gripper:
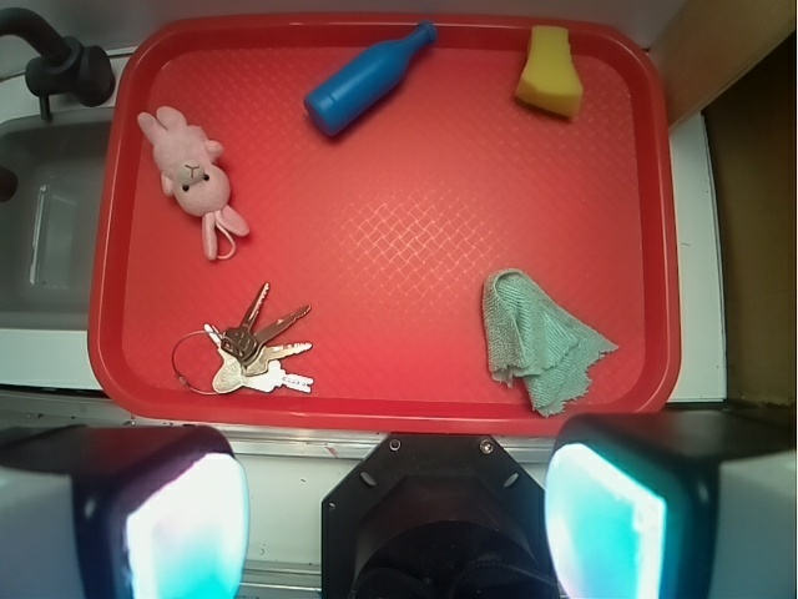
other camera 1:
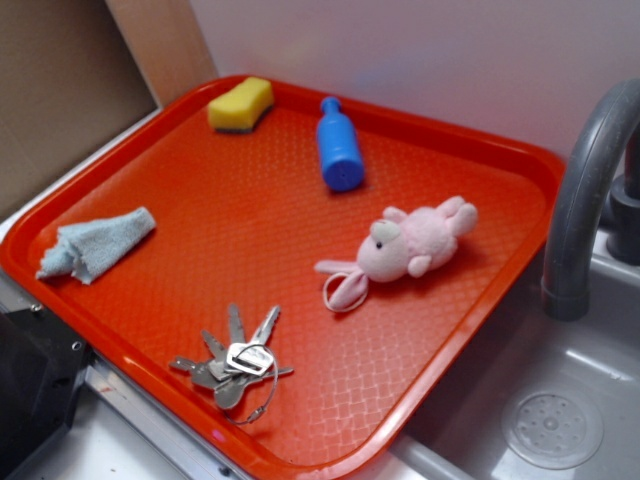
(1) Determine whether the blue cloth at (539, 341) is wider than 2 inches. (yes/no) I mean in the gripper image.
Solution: yes
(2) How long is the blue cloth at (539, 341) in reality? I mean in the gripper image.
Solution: 3.7 inches
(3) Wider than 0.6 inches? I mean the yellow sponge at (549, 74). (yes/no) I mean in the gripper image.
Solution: yes
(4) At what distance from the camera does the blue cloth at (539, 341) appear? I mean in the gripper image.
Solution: 10.6 inches
